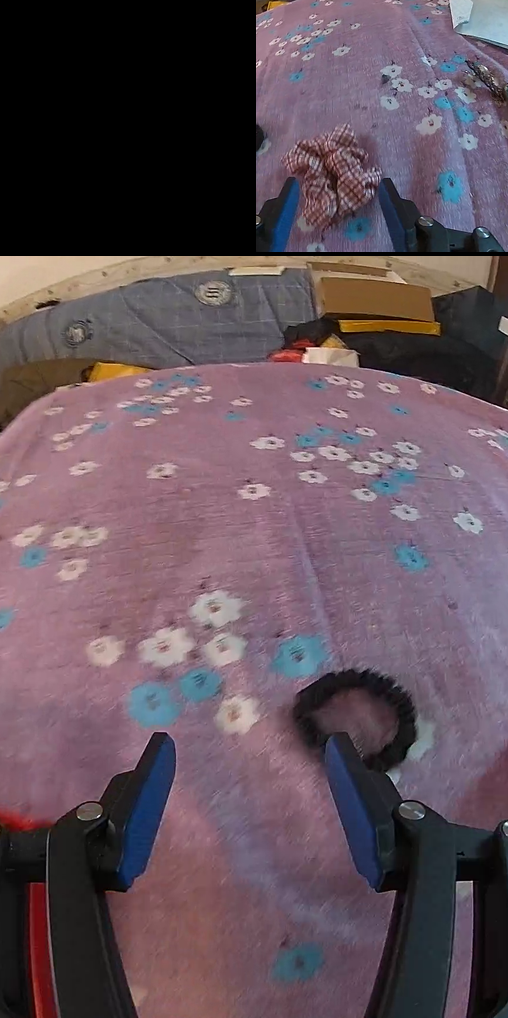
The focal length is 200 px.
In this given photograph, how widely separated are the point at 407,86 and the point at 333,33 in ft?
0.592

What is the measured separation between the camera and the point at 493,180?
0.160 metres

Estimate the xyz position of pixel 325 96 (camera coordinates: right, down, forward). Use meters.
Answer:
(-0.068, -0.036, 0.234)

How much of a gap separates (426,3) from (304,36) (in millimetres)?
244

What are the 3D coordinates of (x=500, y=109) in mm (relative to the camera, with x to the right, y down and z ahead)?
(137, -19, 198)

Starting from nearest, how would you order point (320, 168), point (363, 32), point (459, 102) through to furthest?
1. point (320, 168)
2. point (459, 102)
3. point (363, 32)

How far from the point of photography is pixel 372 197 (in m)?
0.161

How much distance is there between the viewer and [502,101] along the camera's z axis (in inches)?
7.99

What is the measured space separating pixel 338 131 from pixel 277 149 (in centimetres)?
8.6

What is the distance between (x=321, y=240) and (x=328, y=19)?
376 millimetres

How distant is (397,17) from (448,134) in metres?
0.235

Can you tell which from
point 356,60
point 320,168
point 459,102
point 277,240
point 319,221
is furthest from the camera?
point 356,60

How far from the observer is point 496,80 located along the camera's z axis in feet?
0.715

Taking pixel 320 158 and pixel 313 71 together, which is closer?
pixel 320 158

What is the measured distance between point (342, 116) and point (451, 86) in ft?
0.427

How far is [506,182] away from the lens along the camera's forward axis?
0.513 feet

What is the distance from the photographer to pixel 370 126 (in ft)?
0.670

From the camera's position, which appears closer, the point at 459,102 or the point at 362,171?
the point at 362,171

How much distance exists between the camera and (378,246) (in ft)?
0.463

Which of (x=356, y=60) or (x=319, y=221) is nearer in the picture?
(x=319, y=221)

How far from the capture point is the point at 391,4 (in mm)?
346

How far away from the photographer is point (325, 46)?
294 mm

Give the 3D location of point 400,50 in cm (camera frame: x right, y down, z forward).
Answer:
(2.8, -10.4, 26.4)
